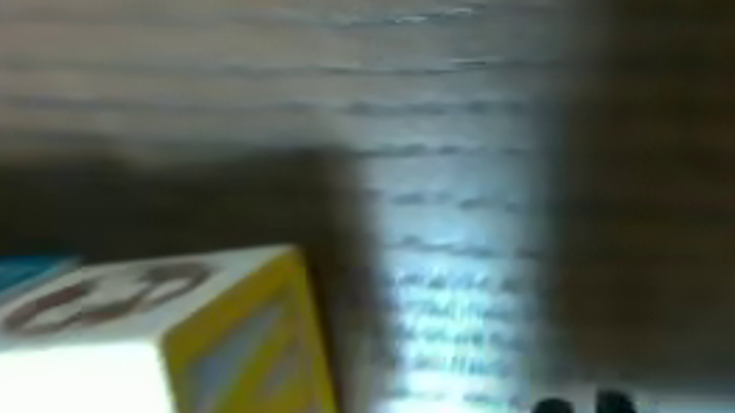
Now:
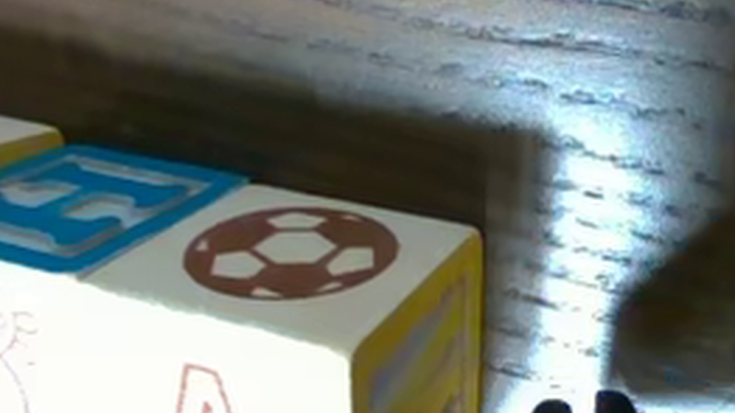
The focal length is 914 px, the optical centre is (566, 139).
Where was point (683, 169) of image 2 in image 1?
[508, 247]
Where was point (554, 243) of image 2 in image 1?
[406, 336]
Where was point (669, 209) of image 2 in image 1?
[502, 285]
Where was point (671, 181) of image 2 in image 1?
[500, 259]
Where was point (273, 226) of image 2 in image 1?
moved
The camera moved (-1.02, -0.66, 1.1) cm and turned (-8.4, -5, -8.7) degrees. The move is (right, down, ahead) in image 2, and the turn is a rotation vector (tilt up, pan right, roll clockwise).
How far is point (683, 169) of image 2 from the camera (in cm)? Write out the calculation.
Same point in image 1: (508, 247)
Lens distortion: small
Corrected for the turn = (508, 247) rotated by (8.4, 5, 8.7) degrees = (582, 109)
Disparity in x = 582 - 683 = -101 px
Pixels from centre = 582 - 566 = 16 px
Depth = (focal length * move right - pixels from centre * move ahead) / disparity = (914 * (-1.02) - 16 * 1.1) / (-101) = (-932.28 - 17.6) / (-101) = -949.88 / (-101) = 9.4 cm
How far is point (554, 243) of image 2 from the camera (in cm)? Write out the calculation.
Same point in image 1: (406, 336)
Lens distortion: small
Corrected for the turn = (406, 336) rotated by (8.4, 5, 8.7) degrees = (472, 178)
Disparity in x = 472 - 554 = -82 px
Pixels from centre = 472 - 566 = -94 px
Depth = (focal length * move right - pixels from centre * move ahead) / disparity = (914 * (-1.02) - (-94) * 1.1) / (-82) = (-932.28 - (-103.4)) / (-82) = -828.88 / (-82) = 10.1 cm
